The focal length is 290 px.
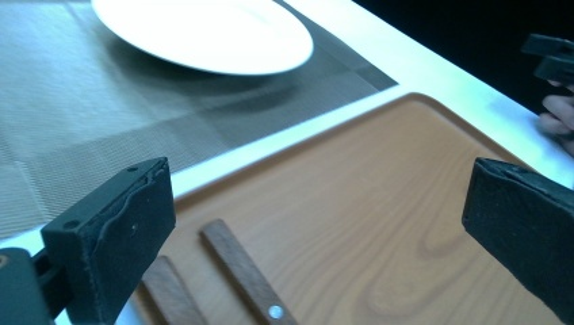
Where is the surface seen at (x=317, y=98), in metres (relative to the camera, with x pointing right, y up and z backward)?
(0.033, 0.070, -0.321)

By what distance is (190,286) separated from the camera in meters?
0.156

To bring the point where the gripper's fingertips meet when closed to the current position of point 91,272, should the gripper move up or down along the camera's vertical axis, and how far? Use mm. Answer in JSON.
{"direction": "down", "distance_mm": 19}

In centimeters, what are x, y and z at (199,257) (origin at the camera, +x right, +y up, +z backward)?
(-5.0, -5.4, -16.7)

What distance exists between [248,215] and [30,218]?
0.392 feet

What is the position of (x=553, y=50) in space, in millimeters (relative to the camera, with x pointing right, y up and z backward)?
(358, 151, -393)

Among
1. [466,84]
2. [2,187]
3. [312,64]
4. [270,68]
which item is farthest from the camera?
[466,84]

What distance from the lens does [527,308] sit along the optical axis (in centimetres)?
20.8

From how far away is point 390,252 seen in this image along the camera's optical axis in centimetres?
20.7

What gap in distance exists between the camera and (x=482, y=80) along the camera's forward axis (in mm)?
542

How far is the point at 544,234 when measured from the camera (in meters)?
0.065

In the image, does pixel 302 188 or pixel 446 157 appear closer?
pixel 302 188

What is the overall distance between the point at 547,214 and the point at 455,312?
16.1 centimetres

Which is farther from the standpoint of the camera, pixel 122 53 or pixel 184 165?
pixel 122 53

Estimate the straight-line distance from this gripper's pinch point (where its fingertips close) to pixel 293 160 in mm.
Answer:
128

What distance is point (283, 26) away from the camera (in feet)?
1.148

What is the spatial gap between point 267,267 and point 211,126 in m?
0.127

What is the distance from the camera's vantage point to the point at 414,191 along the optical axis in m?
0.257

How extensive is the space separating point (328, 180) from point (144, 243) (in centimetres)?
17.6

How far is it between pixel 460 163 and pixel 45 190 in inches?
13.87

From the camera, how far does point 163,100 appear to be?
0.249 meters

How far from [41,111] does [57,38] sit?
4.00 inches

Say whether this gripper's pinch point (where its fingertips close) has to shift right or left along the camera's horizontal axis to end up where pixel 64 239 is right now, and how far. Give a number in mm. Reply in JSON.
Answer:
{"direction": "left", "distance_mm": 51}

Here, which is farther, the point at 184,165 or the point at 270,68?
the point at 270,68

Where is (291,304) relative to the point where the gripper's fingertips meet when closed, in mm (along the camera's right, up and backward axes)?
(-7, -77, -53)

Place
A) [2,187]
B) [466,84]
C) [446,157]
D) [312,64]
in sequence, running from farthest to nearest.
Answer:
[466,84], [312,64], [446,157], [2,187]

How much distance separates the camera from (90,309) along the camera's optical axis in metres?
0.058
